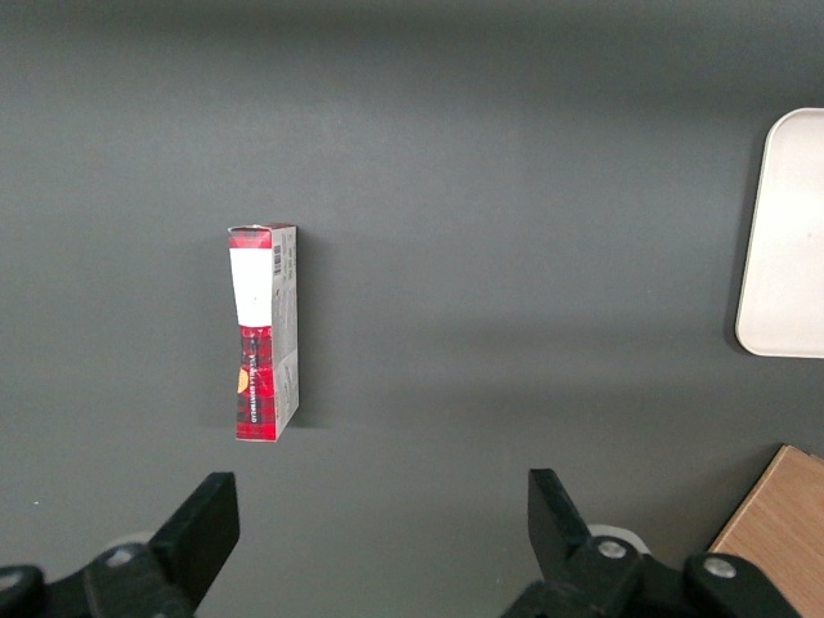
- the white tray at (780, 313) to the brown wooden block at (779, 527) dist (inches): 9
